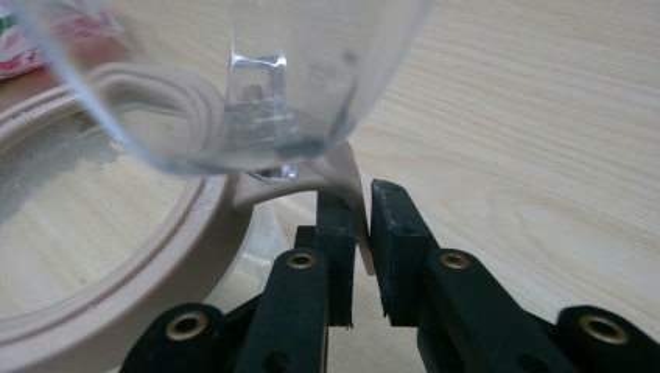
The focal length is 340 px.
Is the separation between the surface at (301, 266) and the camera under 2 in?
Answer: no
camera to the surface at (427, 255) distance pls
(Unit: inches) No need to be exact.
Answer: 3 in
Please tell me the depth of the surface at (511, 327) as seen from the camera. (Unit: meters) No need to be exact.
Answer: 0.05 m
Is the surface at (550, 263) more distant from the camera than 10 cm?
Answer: yes
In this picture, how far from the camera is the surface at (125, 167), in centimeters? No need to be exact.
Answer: 21 cm
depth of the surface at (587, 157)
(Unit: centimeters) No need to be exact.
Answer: 17 cm
